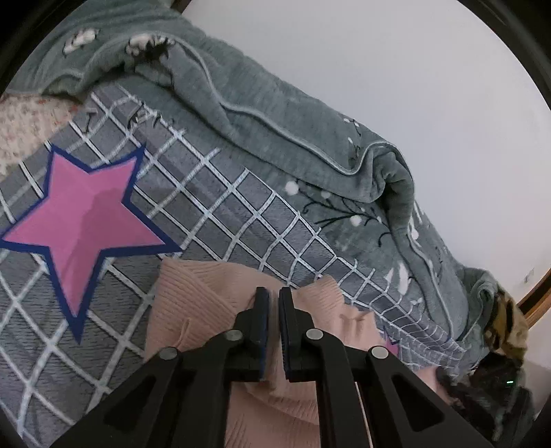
- distant one of pixel x=357, y=268, pixel x=132, y=91: Pixel x=357, y=268.
- sensor-to-pixel x=273, y=101 distance: 0.265 meters.
- depth reading for pixel x=344, y=245: 0.306 meters.
- camera depth of pixel x=141, y=306: 0.129 meters.
- depth to pixel x=294, y=366: 0.064 meters.
